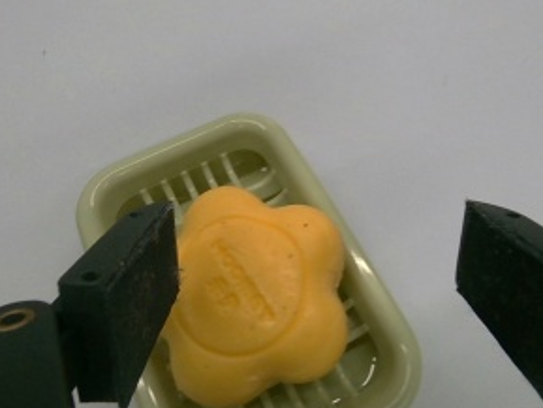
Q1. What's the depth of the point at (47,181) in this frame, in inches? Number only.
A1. 7.4

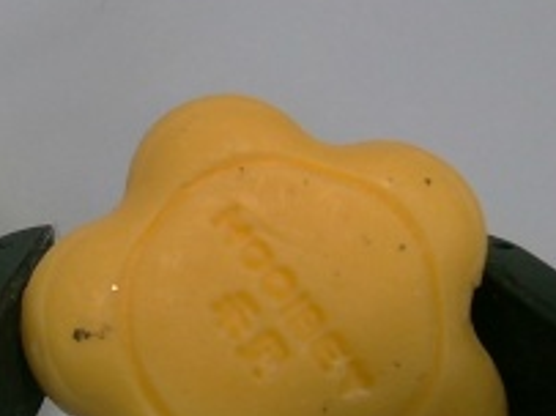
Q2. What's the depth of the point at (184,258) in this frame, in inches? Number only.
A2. 2.6

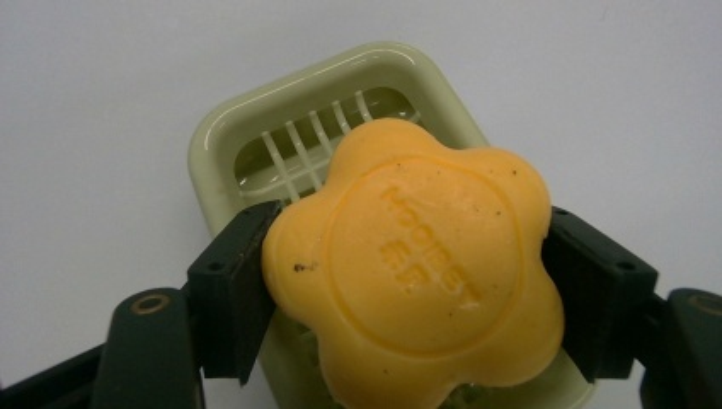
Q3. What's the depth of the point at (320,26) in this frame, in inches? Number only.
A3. 6.4

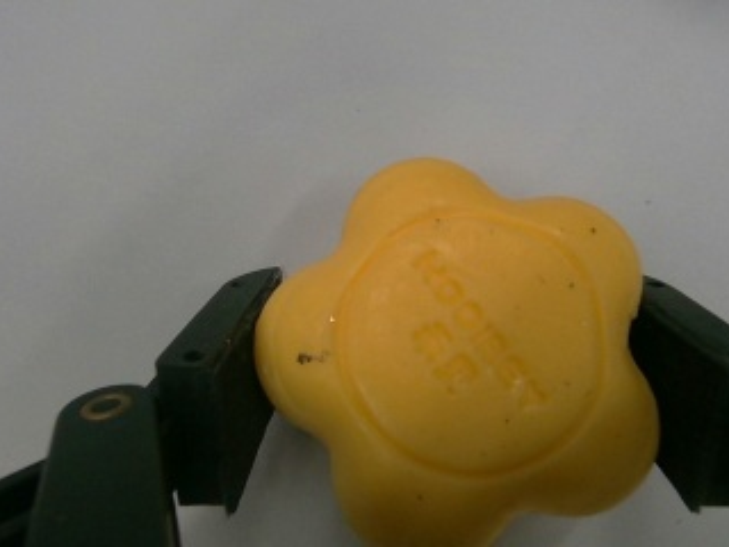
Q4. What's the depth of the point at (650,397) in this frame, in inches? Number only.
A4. 2.8

